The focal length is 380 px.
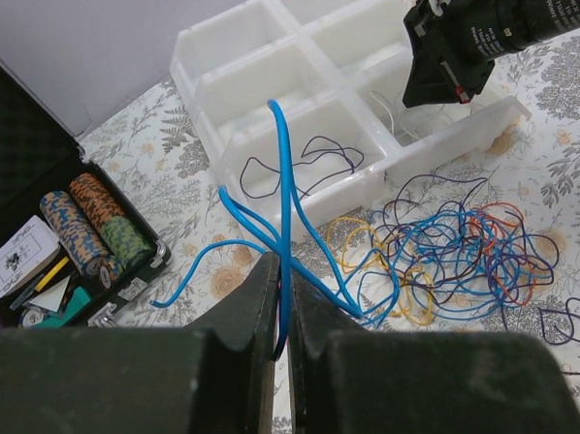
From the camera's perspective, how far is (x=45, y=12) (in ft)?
1.602

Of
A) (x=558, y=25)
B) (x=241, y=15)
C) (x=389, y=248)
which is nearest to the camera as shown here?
(x=558, y=25)

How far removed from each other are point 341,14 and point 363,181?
0.868 ft

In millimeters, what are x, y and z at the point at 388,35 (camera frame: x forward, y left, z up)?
(556, -144, 266)

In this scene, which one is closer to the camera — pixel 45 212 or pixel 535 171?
pixel 535 171

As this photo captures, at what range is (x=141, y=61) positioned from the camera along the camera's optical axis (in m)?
0.613

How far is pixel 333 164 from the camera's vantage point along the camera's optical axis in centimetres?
47.7

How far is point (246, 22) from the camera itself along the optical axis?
57.7 cm

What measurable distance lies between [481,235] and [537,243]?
0.182 ft

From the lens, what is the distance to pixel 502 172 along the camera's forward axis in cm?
44.6

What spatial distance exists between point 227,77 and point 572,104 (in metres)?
0.437

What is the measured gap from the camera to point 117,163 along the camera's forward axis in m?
0.565

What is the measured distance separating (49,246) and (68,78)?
0.835 ft

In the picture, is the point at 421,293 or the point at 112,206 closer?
the point at 421,293

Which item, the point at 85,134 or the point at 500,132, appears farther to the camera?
the point at 85,134

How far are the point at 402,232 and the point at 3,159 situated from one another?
1.670 feet

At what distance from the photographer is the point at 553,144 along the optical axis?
1.479ft

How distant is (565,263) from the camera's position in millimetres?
387

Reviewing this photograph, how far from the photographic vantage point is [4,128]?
0.466 metres

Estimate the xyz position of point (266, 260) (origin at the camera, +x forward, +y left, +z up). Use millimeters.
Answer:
(134, 8, -15)

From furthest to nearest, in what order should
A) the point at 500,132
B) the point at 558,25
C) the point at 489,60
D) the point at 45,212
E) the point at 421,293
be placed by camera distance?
1. the point at 45,212
2. the point at 500,132
3. the point at 421,293
4. the point at 489,60
5. the point at 558,25

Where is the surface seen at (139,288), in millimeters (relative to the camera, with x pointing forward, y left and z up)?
(439, 175, -83)

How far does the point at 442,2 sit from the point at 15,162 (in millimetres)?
532
